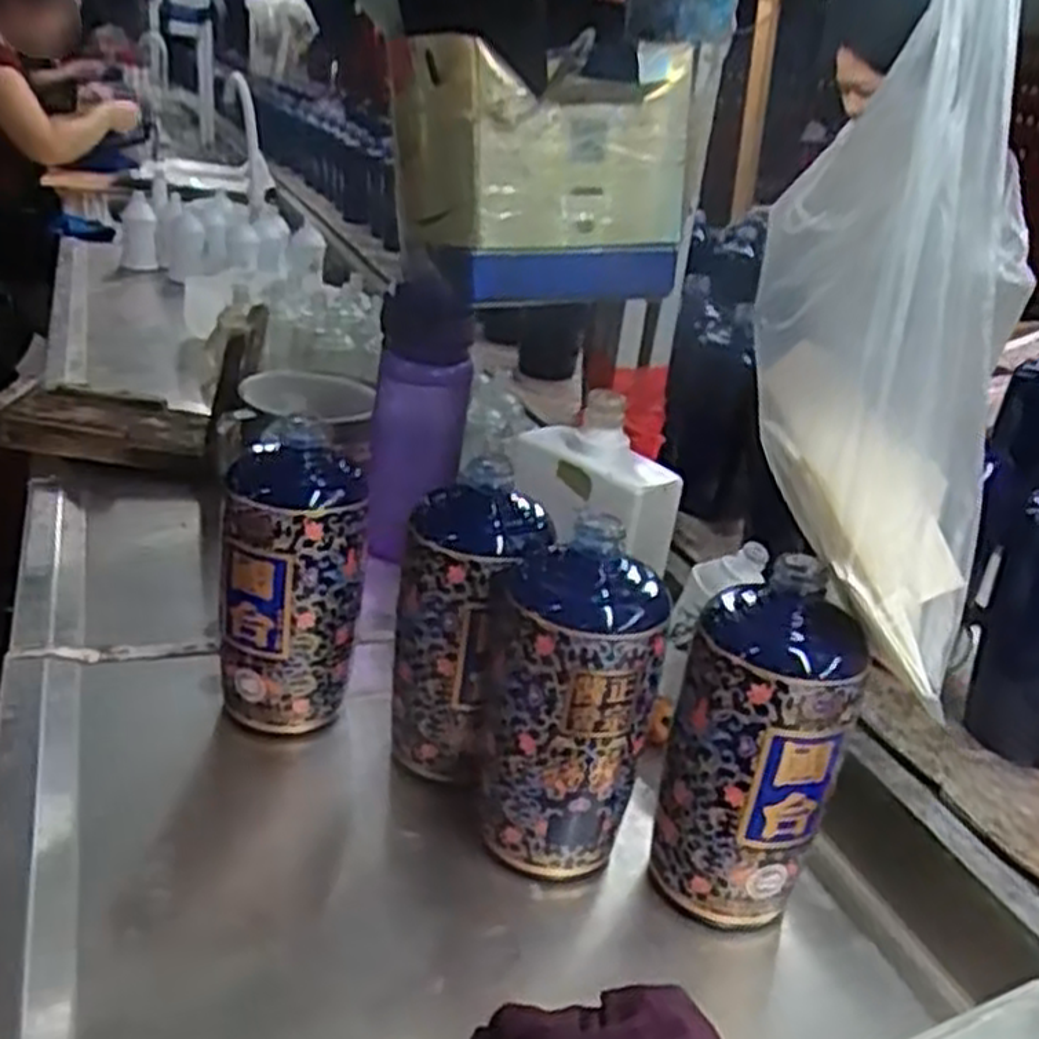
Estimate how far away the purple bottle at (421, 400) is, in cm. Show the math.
Opposite edges: (421, 274), (394, 562)
Actual size ≈ 23.0 cm
Size in pixels = √((421 - 394)² + (562 - 274)²) = 289 px
Focal length ≈ 1010 px
Depth = focal length × actual size / size in pixels = 1010 × 23.0 / 289 = 80.4 cm
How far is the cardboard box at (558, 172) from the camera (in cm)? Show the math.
Opposite edges: (395, 170), (685, 170)
Actual size ≈ 17.4 cm
Size in pixels = 685 - 395 = 290 px
Depth = focal length × actual size / size in pixels = 1010 × 17.4 / 290 = 60.6 cm
